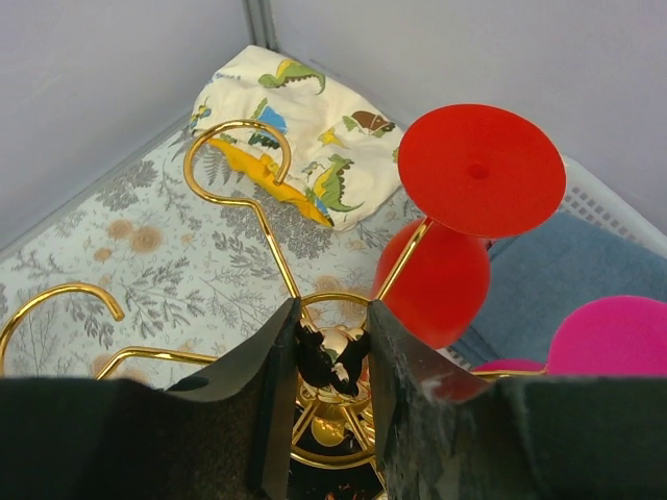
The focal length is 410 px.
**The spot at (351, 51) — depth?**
Somewhere near 577 mm.

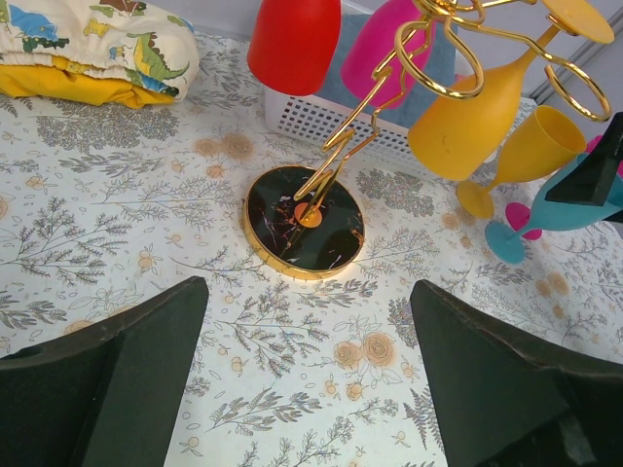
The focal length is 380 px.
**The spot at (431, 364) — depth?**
Somewhere near 125 mm.

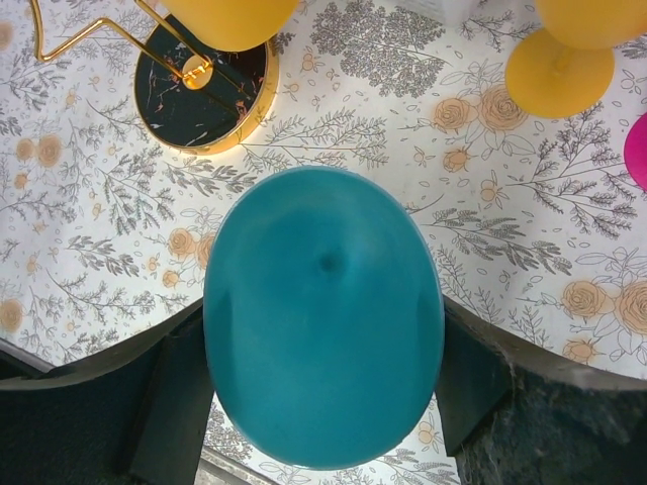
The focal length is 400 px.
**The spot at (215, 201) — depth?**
Somewhere near 392 mm.

